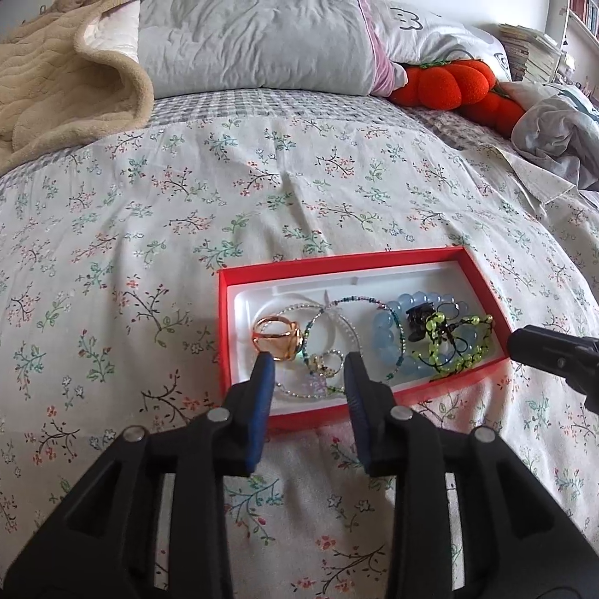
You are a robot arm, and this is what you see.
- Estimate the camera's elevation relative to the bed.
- Approximately 7 inches
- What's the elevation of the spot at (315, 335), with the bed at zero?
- Approximately 1 inch
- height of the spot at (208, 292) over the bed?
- Approximately 0 inches
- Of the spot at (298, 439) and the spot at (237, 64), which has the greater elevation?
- The spot at (237, 64)
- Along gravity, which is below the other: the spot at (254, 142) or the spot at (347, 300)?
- The spot at (254, 142)
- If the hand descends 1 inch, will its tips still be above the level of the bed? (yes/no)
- Yes
